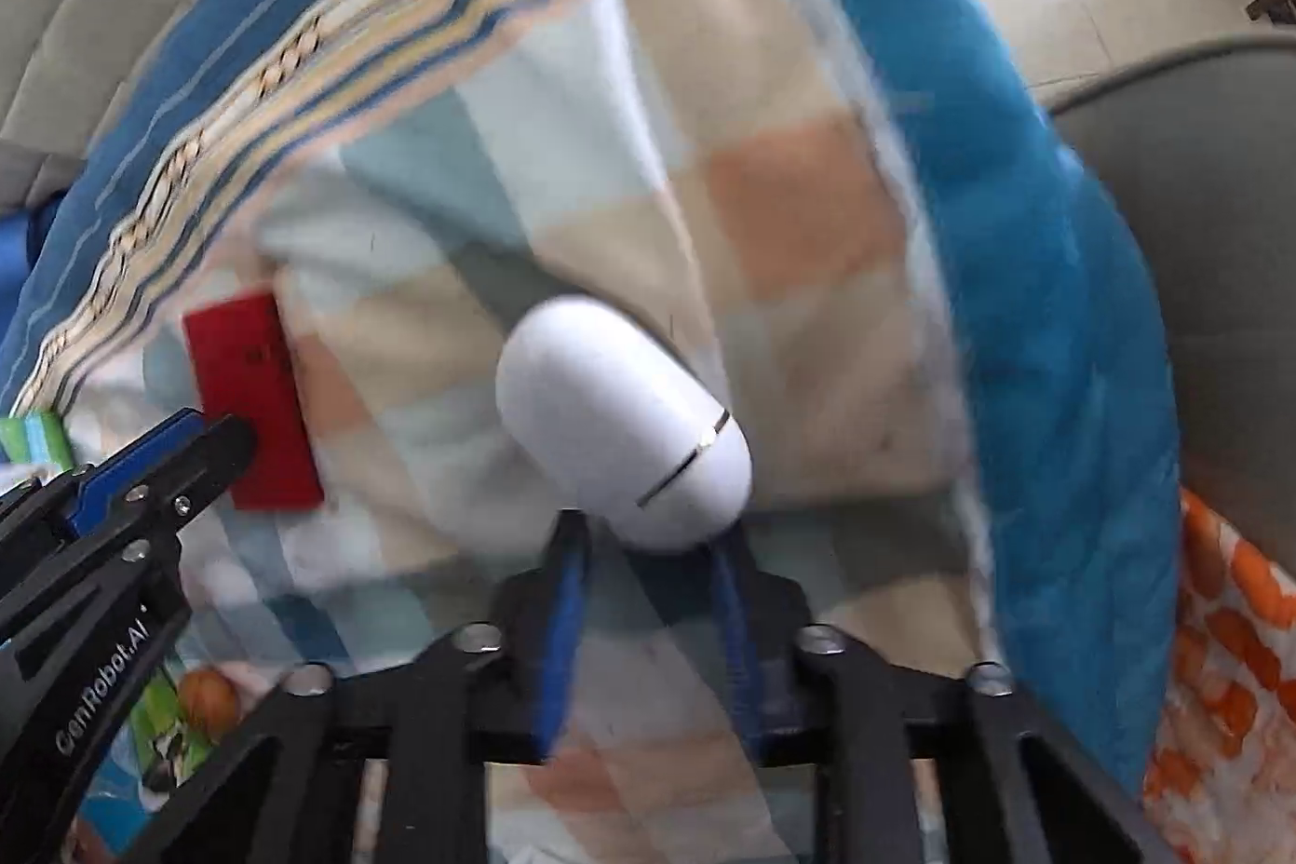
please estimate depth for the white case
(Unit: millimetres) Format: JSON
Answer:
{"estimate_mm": 92}
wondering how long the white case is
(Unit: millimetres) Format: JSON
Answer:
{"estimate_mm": 50}
